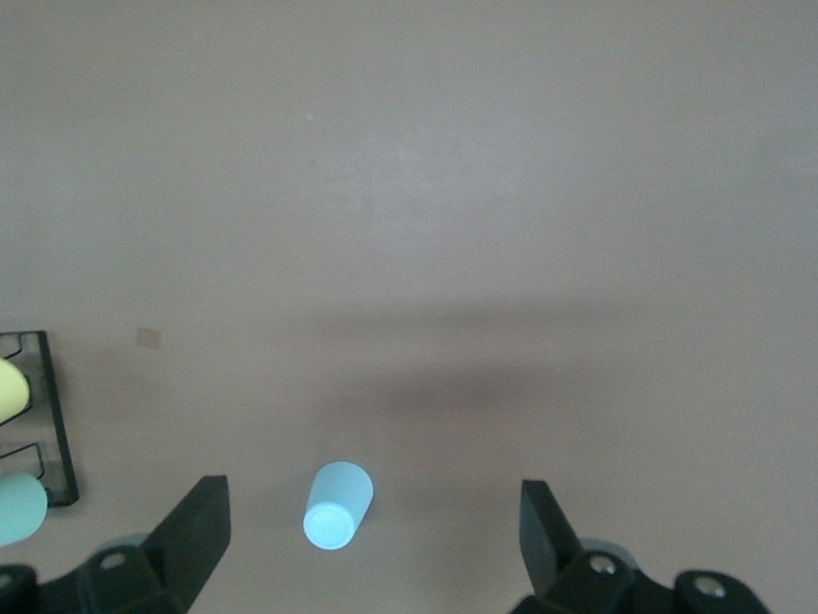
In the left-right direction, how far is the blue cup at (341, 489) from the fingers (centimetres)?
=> 6.6 to the left
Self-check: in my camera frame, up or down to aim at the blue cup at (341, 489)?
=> down
